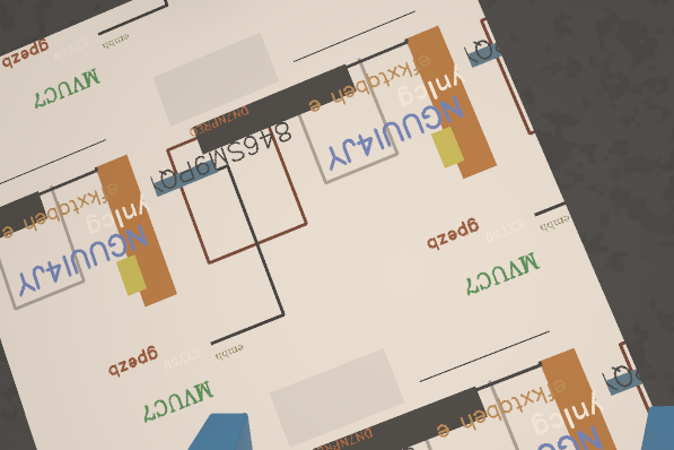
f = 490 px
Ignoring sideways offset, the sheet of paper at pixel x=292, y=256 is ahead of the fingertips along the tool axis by 3 in.
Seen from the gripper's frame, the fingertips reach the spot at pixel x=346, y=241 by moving 1 in to the left, 1 in up and 3 in forward.
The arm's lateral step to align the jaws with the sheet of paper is 2 in to the left.
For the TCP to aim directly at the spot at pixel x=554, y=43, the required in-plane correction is 2 in to the right and 3 in up.
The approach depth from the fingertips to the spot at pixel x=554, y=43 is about 4 in.
